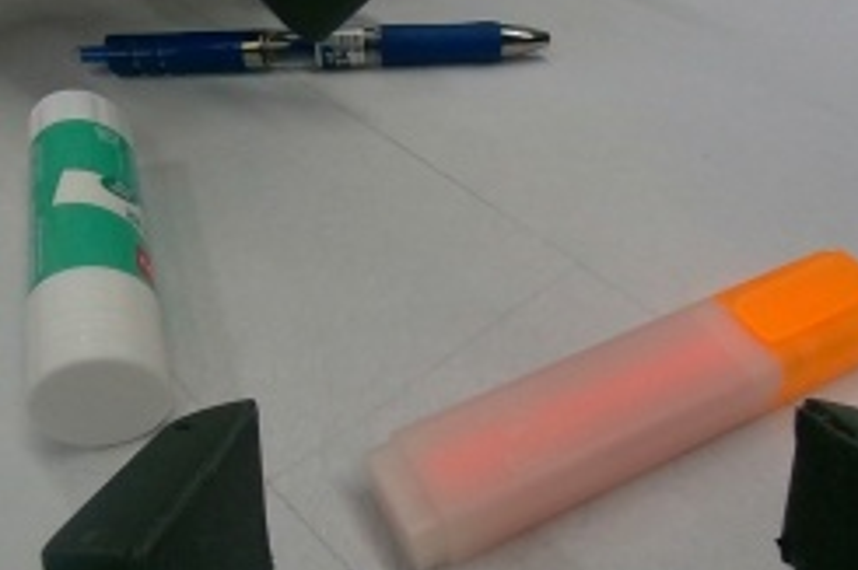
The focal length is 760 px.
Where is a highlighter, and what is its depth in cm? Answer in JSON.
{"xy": [523, 449], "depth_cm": 13.8}
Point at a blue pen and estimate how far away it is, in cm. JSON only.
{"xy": [393, 47], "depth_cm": 23.9}
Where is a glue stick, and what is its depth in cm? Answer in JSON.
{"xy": [96, 337], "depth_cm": 13.9}
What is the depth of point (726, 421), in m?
0.15
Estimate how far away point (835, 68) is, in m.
0.24
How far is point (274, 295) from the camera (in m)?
0.18
